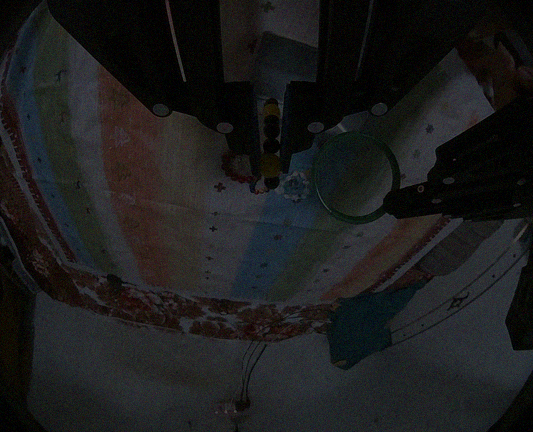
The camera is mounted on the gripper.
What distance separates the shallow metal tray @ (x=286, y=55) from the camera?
198 mm

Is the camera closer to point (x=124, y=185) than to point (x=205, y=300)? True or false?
true

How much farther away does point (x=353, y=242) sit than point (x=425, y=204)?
380 mm

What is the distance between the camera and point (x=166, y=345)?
728 mm

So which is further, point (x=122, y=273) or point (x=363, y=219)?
point (x=122, y=273)

